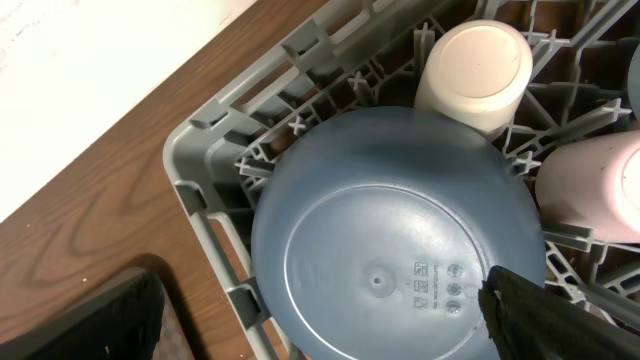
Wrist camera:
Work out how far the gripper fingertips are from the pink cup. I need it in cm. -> ~17.7 centimeters
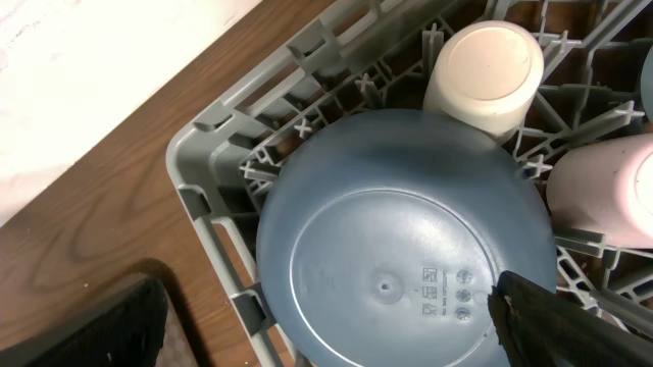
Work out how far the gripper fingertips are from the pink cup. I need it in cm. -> ~17.7 centimeters
